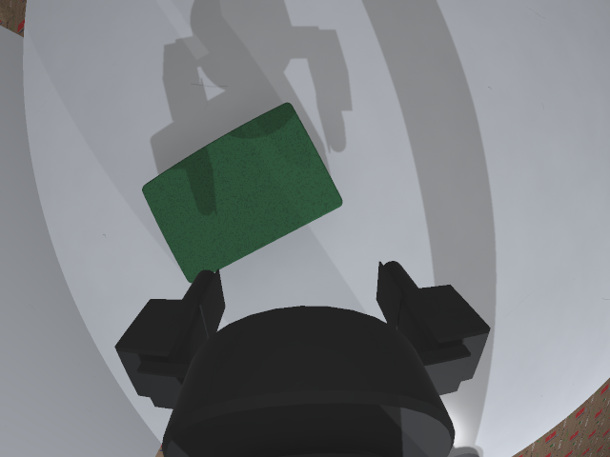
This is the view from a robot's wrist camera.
- camera range to the sponge: 17 cm.
- wrist cam up-down from the tool axis to the sponge: Up: 4 cm.
- TCP centering move for the surface at (70, 88): Left: 21 cm; up: 14 cm.
- left/right shift for the sponge: Left: 3 cm.
